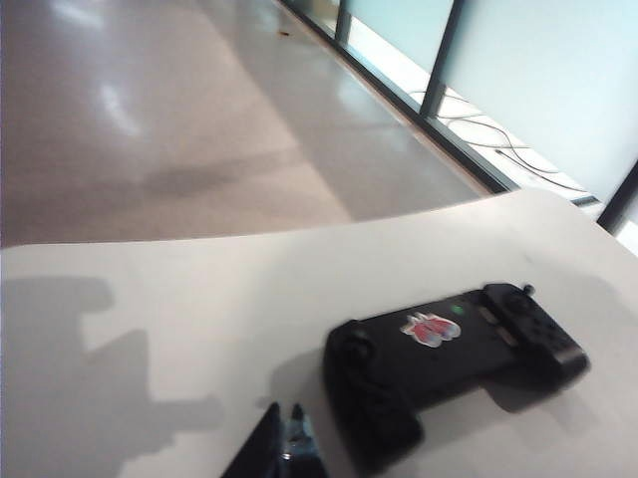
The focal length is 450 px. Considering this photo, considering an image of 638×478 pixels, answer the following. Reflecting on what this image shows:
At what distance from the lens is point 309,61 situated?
282.7cm

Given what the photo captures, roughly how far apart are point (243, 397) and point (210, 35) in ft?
9.765

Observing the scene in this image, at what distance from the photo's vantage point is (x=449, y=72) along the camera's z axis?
214.6cm

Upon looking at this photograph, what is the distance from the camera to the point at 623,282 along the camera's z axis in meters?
0.541

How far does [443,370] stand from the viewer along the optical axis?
364 mm

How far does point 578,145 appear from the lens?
5.256 feet

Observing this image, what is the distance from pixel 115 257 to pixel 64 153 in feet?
4.937

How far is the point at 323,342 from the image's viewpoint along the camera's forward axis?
40.1 centimetres

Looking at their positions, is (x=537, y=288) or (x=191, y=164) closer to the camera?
(x=537, y=288)

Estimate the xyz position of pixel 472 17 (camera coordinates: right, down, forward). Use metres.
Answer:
(0.623, -0.962, 1.962)

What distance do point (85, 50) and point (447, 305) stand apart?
8.631 feet

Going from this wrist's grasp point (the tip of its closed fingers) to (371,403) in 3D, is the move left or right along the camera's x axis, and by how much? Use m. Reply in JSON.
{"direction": "right", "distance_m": 0.040}

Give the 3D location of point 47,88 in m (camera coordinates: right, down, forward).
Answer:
(-1.253, -0.681, 2.031)

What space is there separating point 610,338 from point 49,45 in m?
2.811

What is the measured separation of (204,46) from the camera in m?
2.730

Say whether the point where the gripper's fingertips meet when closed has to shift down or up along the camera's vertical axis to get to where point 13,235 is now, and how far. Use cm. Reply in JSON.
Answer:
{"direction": "up", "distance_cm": 5.2}

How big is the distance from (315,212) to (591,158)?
97.4cm

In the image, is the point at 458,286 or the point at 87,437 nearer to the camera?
the point at 87,437

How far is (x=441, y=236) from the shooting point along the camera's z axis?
55.0cm

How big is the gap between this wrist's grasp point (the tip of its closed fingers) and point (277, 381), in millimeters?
281

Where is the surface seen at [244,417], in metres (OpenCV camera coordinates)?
(-0.061, 0.132, 0.336)

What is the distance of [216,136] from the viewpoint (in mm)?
1959

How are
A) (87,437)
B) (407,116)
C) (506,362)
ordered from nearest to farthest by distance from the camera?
1. (87,437)
2. (506,362)
3. (407,116)

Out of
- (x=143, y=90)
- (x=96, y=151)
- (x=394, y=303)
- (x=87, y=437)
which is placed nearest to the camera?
(x=87, y=437)

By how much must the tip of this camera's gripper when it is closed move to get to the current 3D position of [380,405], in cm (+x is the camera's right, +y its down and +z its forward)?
(4.6, 7.8, 22.2)

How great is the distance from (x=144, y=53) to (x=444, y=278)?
253.0cm
